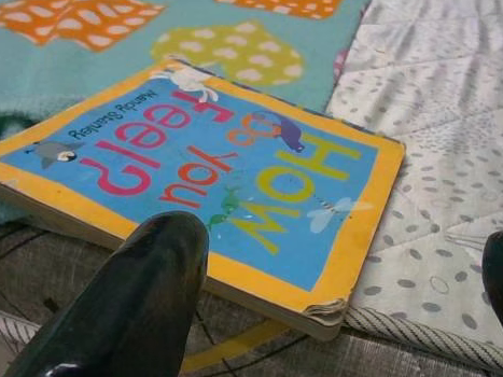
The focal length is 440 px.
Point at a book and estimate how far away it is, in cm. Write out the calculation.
Position in the image: (288, 184)
Opposite edges: (43, 122), (369, 244)
Size in the image = sqrt((369 - 43)^2 + (244 - 122)^2) = 348 px
Physical size: about 19.0 cm
Distance from the camera = focal length * physical size / size in the image = 440 * 19.0 / 348 = 24.0 cm
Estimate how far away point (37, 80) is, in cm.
30.8
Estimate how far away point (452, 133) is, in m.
0.331
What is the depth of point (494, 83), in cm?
40.1
